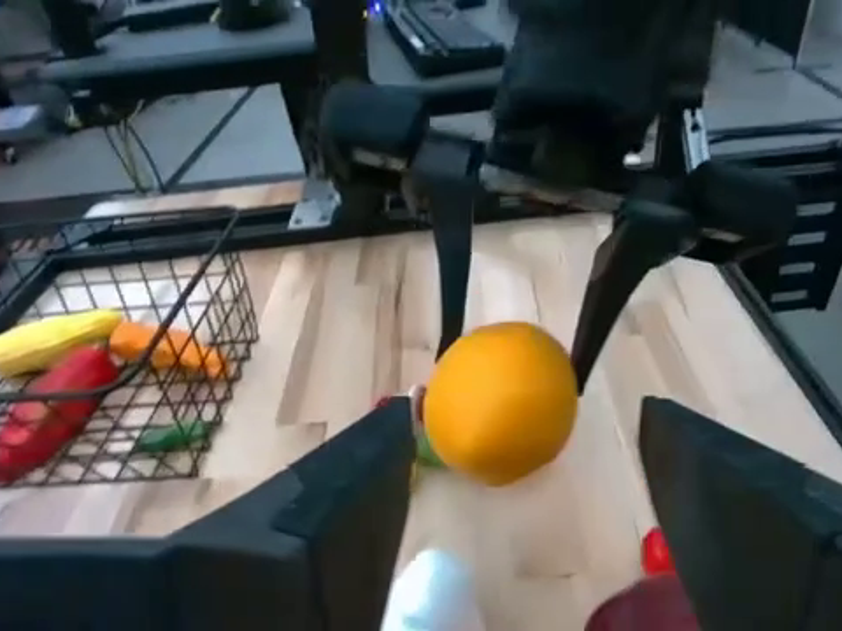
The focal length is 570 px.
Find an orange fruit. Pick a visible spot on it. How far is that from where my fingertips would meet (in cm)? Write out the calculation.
Where the fingertips would meet: at (529, 419), depth ~ 11.0 cm
Orange fruit: at (500, 402), depth ~ 18.0 cm
Forward = object depth - fingertip depth = 18.0 - 11.0 = 7.0 cm
Right of the fingertips ~ -0.3 cm
Down from the fingertips ~ 0.7 cm
Total distance = sqrt(forward**2 + right**2 + down**2) = sqrt(7.0**2 + (-0.3)**2 + 0.7**2) = 7.0 cm
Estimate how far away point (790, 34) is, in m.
3.279
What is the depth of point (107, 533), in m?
0.382
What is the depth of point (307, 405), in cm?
45.9
